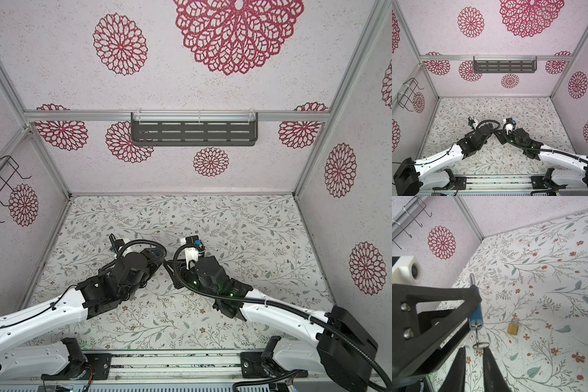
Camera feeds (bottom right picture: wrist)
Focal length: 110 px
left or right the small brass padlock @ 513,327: Right
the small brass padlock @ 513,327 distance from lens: 289 mm
